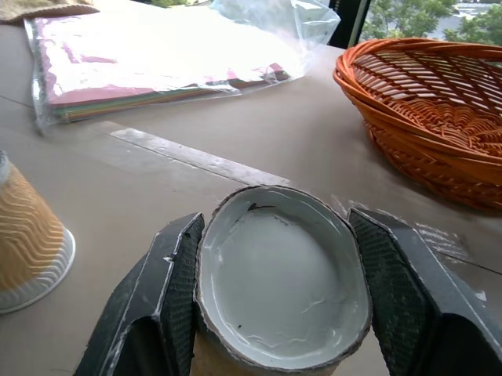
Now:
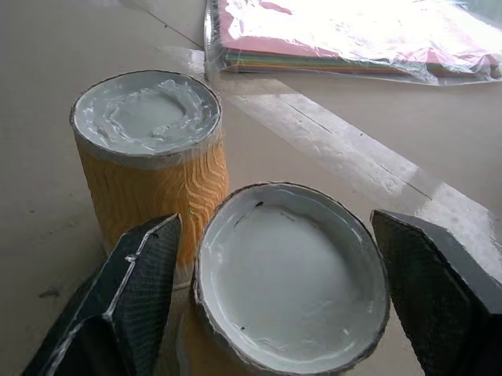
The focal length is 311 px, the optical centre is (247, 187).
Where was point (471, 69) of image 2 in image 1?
[261, 77]
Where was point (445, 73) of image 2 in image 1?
[243, 84]
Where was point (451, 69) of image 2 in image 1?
[247, 80]
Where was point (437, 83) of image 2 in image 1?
[239, 93]
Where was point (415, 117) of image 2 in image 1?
[222, 123]
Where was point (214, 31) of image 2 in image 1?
[41, 92]
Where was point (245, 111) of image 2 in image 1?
[80, 153]
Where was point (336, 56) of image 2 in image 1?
[151, 90]
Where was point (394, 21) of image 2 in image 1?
[201, 52]
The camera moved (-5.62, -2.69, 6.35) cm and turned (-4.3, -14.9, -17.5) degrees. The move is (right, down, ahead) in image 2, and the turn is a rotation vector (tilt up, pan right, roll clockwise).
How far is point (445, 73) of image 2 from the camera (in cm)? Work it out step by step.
Match in image 1: (243, 84)
Lens distortion: small
With the camera's turn undone = (243, 84) rotated by (4.3, 14.9, 17.5) degrees = (363, 69)
Disparity in x = 363 - 445 = -82 px
Pixels from centre = 363 - 247 = 116 px
Depth = (focal length * move right - pixels from centre * move ahead) / disparity = (311 * (-5.62) - 116 * 6.35) / (-82) = (-1747.82 - 736.6) / (-82) = -2484.42 / (-82) = 30.3 cm
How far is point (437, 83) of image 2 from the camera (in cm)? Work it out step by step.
Match in image 1: (239, 93)
Lens distortion: small
With the camera's turn undone = (239, 93) rotated by (4.3, 14.9, 17.5) degrees = (356, 78)
Disparity in x = 356 - 437 = -81 px
Pixels from centre = 356 - 247 = 109 px
Depth = (focal length * move right - pixels from centre * move ahead) / disparity = (311 * (-5.62) - 109 * 6.35) / (-81) = (-1747.82 - 692.15) / (-81) = -2439.97 / (-81) = 30.1 cm
